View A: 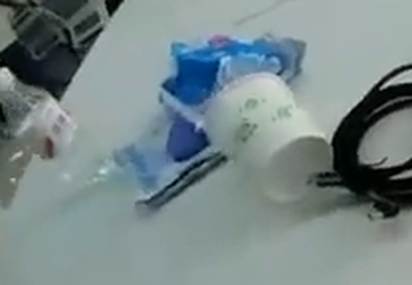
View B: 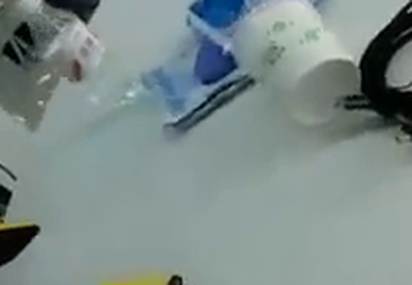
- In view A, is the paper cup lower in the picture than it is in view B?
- yes
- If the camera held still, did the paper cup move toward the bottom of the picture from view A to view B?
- no
